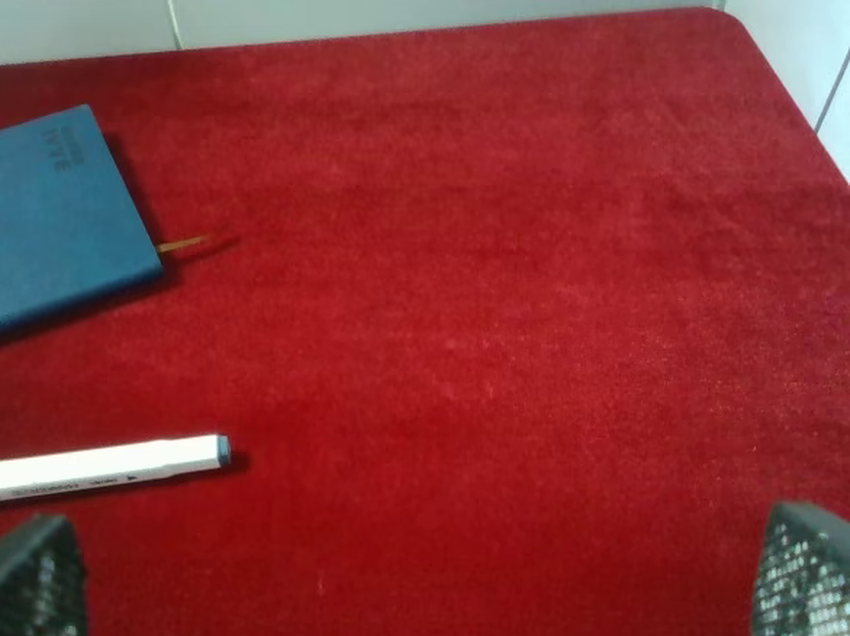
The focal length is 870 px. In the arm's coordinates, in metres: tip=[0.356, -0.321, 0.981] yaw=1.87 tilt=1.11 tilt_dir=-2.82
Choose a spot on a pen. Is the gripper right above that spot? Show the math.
Pen: pixel (65, 470)
Where the gripper would land: below the picture
Offset right in the picture: about -0.162 m
Offset up in the picture: about 0.171 m
Picture right, in the arm's axes = (cos(yaw), sin(yaw)) = (cos(1.87), sin(1.87)) = (-0.295, 0.956)
Picture up, in the arm's axes = (-sin(yaw), cos(yaw)) = (-0.956, -0.295)
Move = offset right * picture right + offset up * picture up = -0.162 * (-0.295, 0.956) + 0.171 * (-0.956, -0.295) = (-0.116, -0.205) m
Target = tip + move = (0.356, -0.321) + (-0.116, -0.205) = (0.240, -0.526) m
Length of the move = sqrt((-0.116)^2 + (-0.205)^2) = 0.236 m
Lined up (within 0.02 m)? 0.236 >= 0.02, so no
